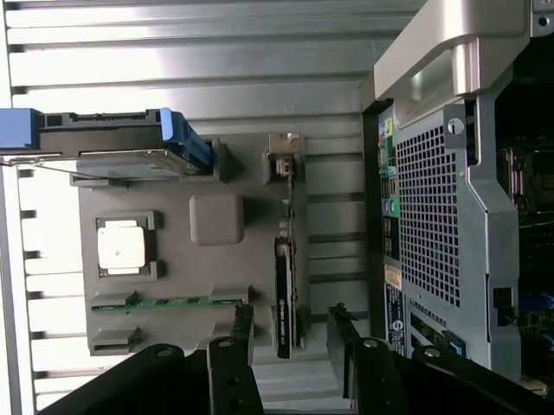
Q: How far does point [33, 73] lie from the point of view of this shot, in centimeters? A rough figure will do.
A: 33 centimetres
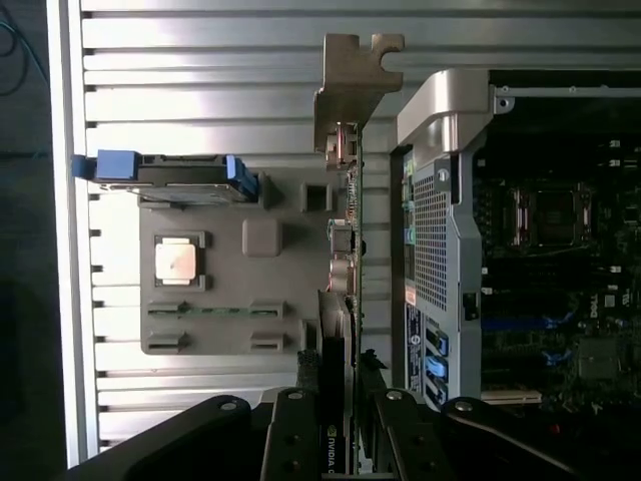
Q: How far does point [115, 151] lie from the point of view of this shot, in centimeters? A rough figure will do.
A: 28 centimetres
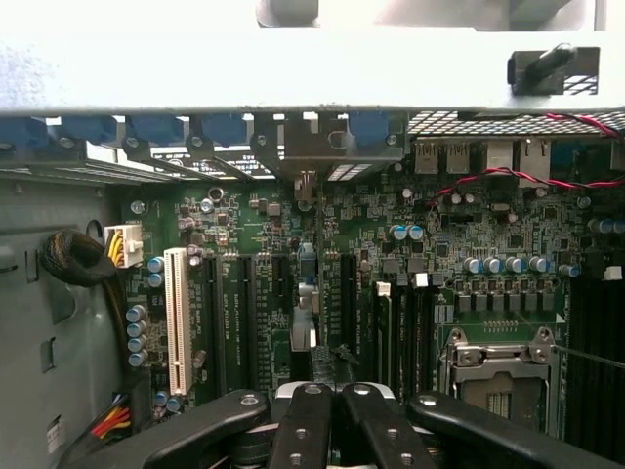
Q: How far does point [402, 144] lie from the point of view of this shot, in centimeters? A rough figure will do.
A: 12 centimetres
